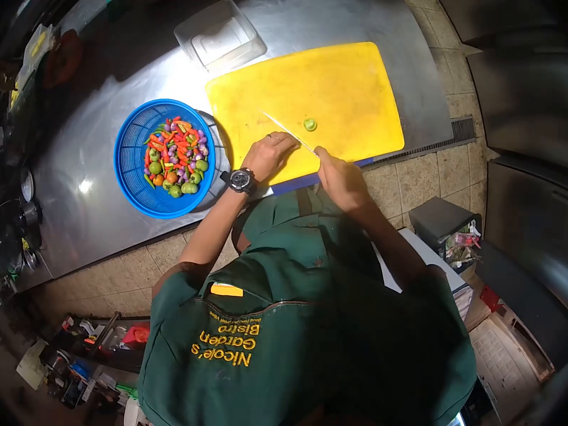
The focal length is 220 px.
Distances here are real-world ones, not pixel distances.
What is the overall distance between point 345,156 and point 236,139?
0.27 meters

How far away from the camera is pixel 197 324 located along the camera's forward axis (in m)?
0.21

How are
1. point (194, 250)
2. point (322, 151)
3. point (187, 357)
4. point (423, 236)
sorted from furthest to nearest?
point (423, 236) > point (322, 151) > point (194, 250) > point (187, 357)

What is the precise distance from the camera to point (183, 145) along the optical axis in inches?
18.69

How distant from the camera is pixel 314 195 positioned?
0.49 metres

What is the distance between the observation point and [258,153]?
425 mm

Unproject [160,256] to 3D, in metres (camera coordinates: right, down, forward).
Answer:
(-1.008, 0.354, 1.552)

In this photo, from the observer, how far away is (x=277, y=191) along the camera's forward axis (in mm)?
538

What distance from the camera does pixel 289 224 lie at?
369 mm

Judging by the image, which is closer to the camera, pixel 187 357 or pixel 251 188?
pixel 187 357

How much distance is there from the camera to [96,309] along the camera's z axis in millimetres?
1834

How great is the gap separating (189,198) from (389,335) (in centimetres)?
49.0

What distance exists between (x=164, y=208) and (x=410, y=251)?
56.0cm

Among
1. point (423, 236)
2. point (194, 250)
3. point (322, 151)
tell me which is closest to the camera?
point (194, 250)

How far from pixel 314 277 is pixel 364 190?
0.683 ft

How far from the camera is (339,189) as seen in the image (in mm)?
393

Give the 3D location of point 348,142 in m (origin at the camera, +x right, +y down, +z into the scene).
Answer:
(0.157, -0.169, 0.491)

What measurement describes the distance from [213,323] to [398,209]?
4.944 feet

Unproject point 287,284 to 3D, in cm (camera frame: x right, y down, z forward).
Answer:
(0.5, 8.6, 25.3)

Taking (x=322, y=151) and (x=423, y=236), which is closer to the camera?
(x=322, y=151)

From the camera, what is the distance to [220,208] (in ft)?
1.36

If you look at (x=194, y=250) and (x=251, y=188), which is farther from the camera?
(x=251, y=188)

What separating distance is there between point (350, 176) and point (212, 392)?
0.39 metres
